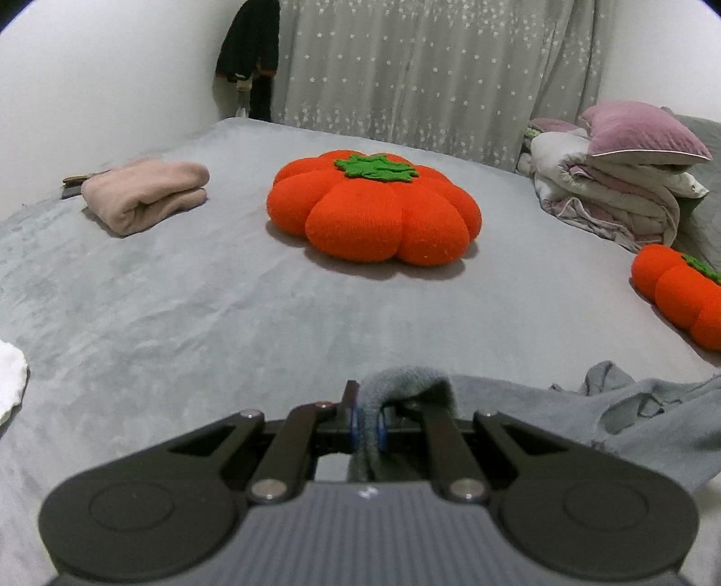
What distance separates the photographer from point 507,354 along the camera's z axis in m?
0.389

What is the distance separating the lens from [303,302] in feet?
1.349

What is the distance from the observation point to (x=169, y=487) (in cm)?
5.3

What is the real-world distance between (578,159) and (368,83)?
1.798 meters

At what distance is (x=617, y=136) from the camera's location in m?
0.673

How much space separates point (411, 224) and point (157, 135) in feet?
6.662

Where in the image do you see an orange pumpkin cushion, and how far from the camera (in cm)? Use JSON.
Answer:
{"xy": [373, 209], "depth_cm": 46.4}

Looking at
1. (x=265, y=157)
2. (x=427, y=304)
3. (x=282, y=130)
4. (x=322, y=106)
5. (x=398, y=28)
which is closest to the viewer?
(x=427, y=304)

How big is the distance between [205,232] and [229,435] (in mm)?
524

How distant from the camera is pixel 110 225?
46.8 centimetres

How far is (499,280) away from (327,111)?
2226 mm

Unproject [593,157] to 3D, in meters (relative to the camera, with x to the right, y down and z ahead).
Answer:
(0.671, -0.454, 0.759)

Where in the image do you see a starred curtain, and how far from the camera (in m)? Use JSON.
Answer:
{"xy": [428, 76], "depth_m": 1.889}

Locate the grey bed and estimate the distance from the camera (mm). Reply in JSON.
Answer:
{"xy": [203, 293], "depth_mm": 394}

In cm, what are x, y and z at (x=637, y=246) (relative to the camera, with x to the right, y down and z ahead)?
(88.2, -20.6, 82.2)

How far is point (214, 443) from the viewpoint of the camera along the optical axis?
0.261 feet

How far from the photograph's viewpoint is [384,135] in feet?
7.235

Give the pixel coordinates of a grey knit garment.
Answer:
[599, 405]

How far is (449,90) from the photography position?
6.278 ft

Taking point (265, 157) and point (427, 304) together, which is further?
point (265, 157)

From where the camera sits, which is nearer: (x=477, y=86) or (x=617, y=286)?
(x=617, y=286)

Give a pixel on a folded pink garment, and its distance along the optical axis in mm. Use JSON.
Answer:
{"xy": [147, 193], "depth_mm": 491}
